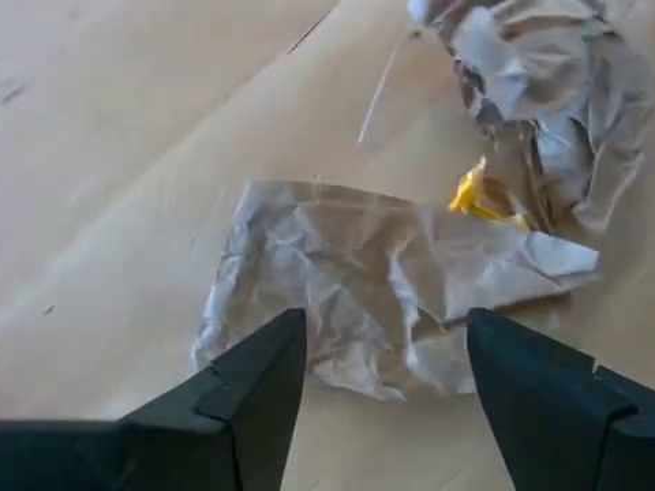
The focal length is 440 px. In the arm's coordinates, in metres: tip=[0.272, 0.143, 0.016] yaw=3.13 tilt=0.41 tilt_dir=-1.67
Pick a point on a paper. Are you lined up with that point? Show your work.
Paper: pixel (385, 261)
Spot straight below the gripper: (380, 322)
Error right in the picture ≈ 0.001 m
Error up in the picture ≈ 0.016 m
Picture right, in the arm's axes = (cos(yaw), sin(yaw)) = (cos(3.13), sin(3.13)) = (-1.000, 0.012)
Picture up, in the arm's axes = (-sin(yaw), cos(yaw)) = (-0.012, -1.000)
Move = error right × picture right + error up × picture up = 0.001 × (-1.000, 0.012) + 0.016 × (-0.012, -1.000) = (-0.001, -0.016) m
Target = tip + move = (0.272, 0.143) + (-0.001, -0.016) = (0.271, 0.127) m
Distance to move = √((-0.001)² + (-0.016)²) = 0.016 m
Lined up (within 0.02 m)? 0.016 < 0.02, so yes
